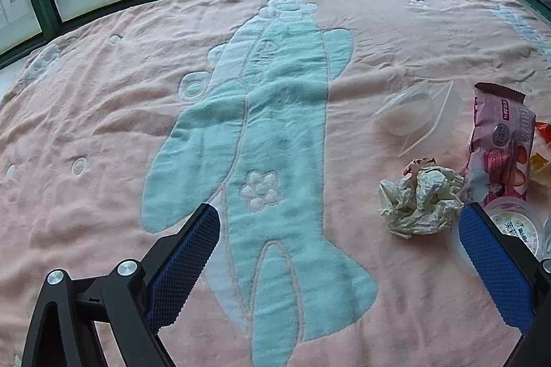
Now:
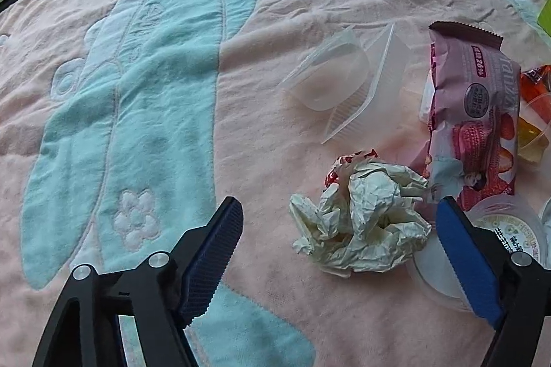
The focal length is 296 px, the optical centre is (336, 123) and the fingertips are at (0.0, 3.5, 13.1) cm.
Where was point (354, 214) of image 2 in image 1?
[419, 191]
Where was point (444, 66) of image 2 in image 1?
[481, 112]
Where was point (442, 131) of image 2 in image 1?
[477, 153]
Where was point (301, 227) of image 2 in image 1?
[385, 199]
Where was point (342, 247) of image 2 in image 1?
[408, 216]
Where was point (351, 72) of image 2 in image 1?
[421, 113]
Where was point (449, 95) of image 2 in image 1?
[483, 130]
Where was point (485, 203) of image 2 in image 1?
[501, 200]
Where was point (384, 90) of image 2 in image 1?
[442, 126]
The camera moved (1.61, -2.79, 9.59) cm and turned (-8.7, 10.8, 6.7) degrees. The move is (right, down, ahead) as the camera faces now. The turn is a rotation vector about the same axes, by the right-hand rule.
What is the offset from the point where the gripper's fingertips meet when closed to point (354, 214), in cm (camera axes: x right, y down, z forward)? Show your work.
Same point in image 1: (419, 191)
Lens distortion: small
With the camera's turn undone = (419, 191) rotated by (8.7, -10.8, -6.7) degrees = (364, 137)
Shift in y = 137 - 214 = -77 px
Pixels from centre = 137 - 123 = 14 px
Depth = (focal length × move down - pixels from centre × move ahead) / shift = (296 × (-2.79) - 14 × 9.59) / (-77) = (-825.84 - 134.26) / (-77) = -960.1 / (-77) = 12.5 cm
Right of the camera ≈ 0.8 cm
Down from the camera ≈ 4.0 cm
Offset = (right, down, depth) - fingertips = (0.8, 4.0, 12.5) - (0.0, 3.5, 13.1) = (0.8, 0.5, -0.6) cm
Between the fingers? yes
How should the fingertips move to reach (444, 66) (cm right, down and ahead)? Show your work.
Same point in image 1: (481, 112)
Lens distortion: too large to triangulate
Estimated depth ≈ 16.0 cm
Right of the camera ≈ 6.2 cm
Down from the camera ≈ -3.3 cm
Offset = (right, down, depth) - fingertips = (6.2, -3.3, 16.0) - (0.0, 3.5, 13.1) = (6.2, -6.8, 2.9) cm
Between the fingers? no
